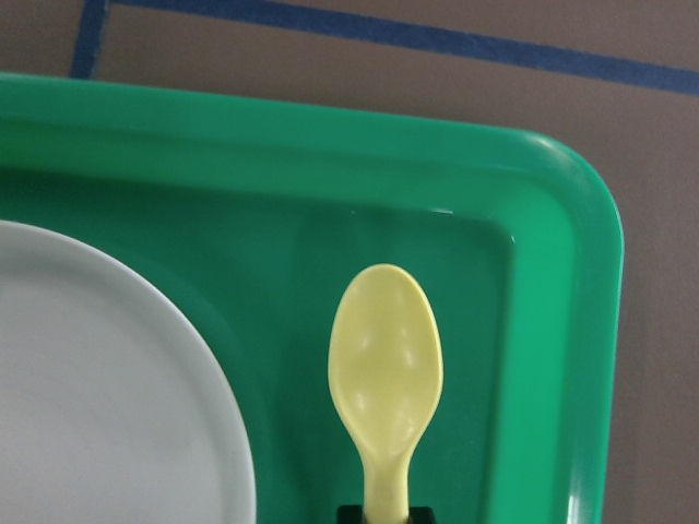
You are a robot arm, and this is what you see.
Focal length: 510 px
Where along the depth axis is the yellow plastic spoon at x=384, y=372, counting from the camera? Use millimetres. Around 160mm.
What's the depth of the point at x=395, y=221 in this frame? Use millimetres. Around 187mm.
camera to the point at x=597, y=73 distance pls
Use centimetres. Around 20.0cm.
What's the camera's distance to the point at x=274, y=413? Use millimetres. Around 183mm.
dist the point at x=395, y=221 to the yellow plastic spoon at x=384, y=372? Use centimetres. Around 5.7cm.
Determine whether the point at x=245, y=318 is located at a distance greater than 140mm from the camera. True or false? True.
